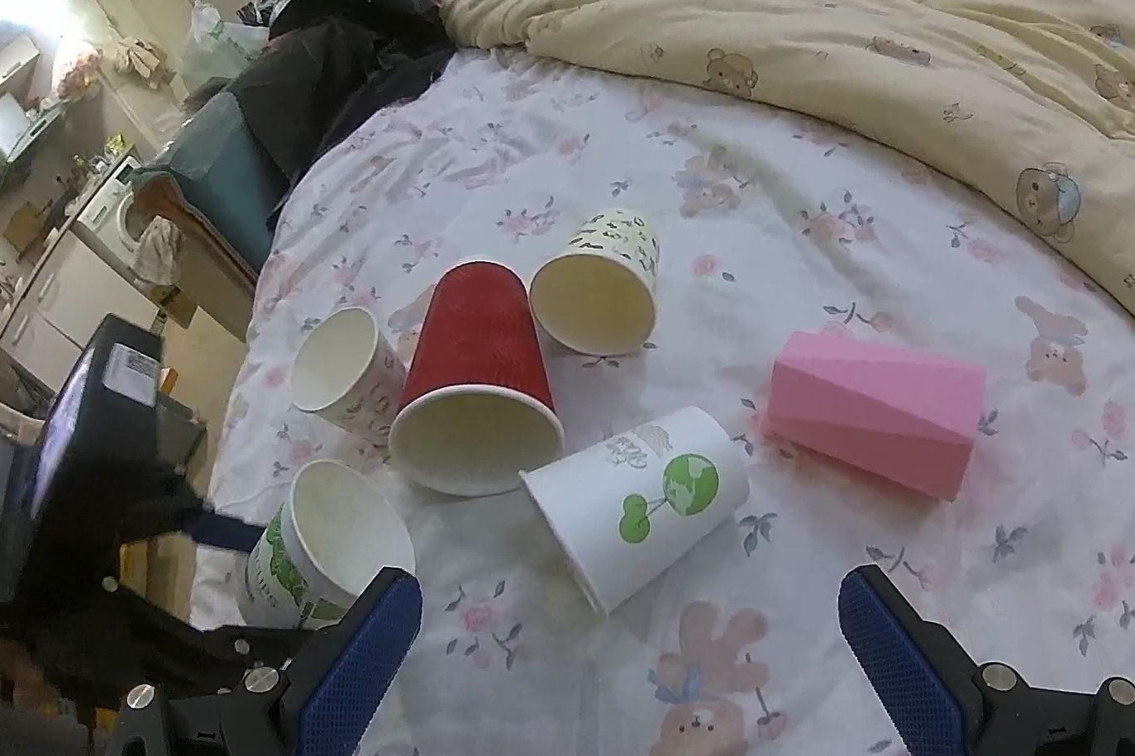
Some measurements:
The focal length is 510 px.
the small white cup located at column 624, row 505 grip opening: 6 centimetres
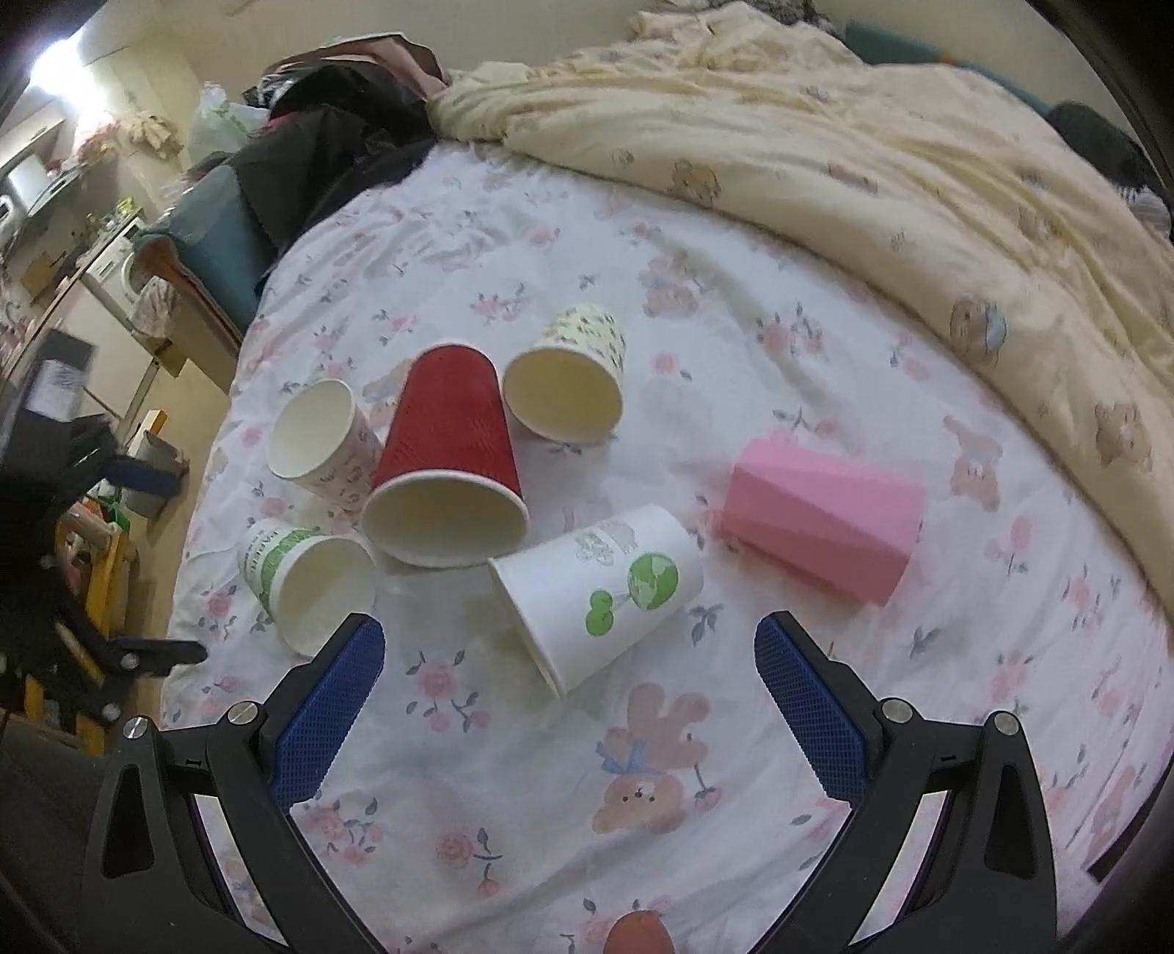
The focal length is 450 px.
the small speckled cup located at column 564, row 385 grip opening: 6 centimetres
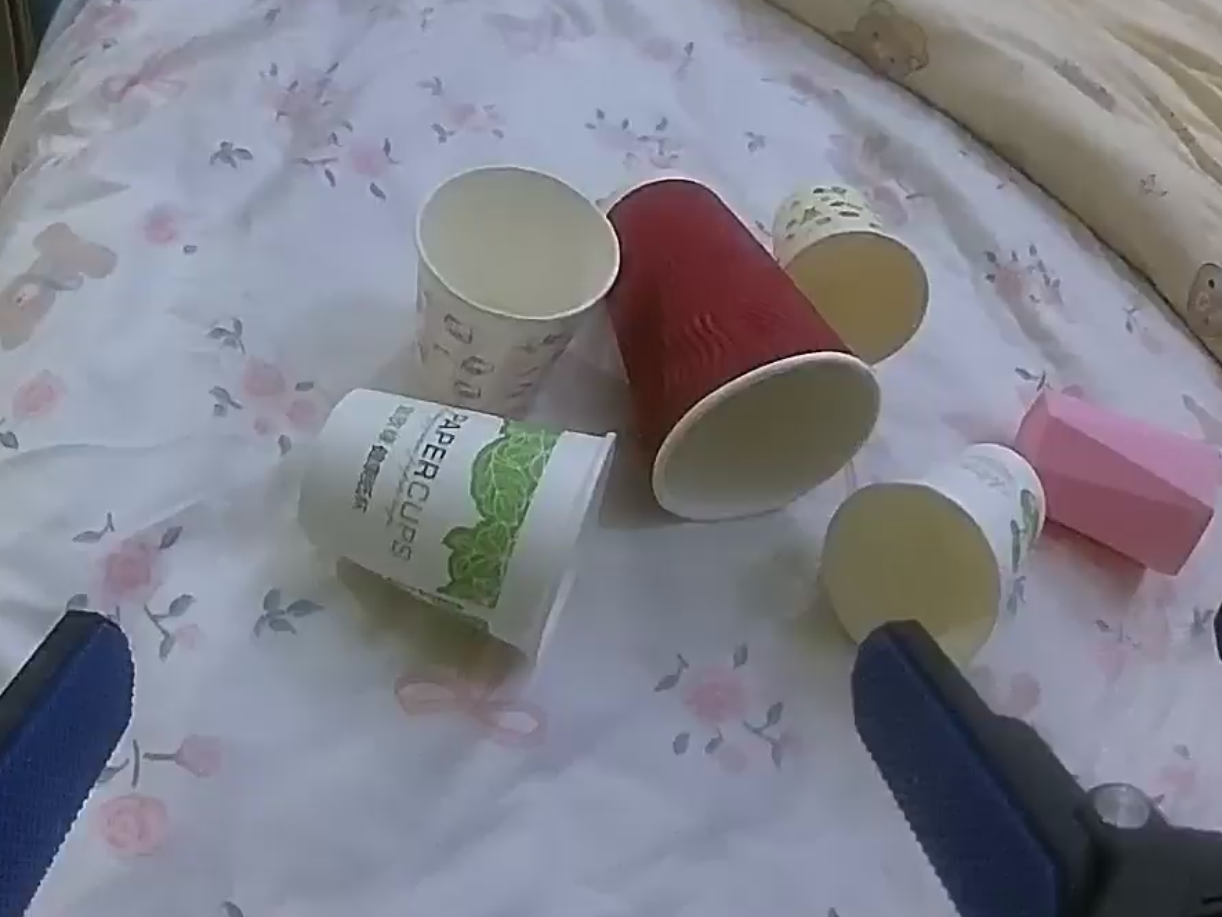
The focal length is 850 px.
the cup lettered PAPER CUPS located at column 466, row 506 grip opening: 6 centimetres
